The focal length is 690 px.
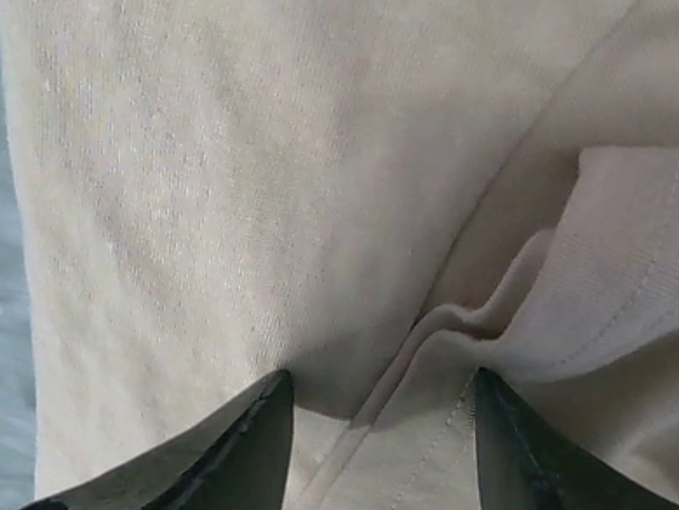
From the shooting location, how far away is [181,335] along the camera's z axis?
16.2 centimetres

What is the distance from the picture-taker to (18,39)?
0.464 feet

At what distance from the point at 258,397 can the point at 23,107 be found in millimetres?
78

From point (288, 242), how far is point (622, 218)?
2.59 inches

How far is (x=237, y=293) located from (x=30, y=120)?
0.055 m

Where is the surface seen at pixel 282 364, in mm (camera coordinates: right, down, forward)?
(-13, 25, 156)

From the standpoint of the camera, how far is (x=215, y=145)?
0.142m

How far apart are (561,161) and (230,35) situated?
0.215ft

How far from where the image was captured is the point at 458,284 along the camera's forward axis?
137mm

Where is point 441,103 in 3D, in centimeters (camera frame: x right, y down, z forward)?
(1.9, -2.7, 12.4)

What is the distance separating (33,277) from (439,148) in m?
0.102

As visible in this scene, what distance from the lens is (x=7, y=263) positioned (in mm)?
168

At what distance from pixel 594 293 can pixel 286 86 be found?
6.9 cm

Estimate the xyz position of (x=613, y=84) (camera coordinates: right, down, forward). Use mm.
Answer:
(47, -29, 114)

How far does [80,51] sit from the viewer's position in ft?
0.463

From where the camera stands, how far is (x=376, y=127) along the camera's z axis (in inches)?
5.12

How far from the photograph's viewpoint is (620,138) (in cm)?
11.7

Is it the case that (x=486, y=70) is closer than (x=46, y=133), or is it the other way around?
(x=486, y=70)

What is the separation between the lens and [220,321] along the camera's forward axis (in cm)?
15.7

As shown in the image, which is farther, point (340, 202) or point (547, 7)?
point (340, 202)

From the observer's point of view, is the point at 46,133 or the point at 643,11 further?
the point at 46,133
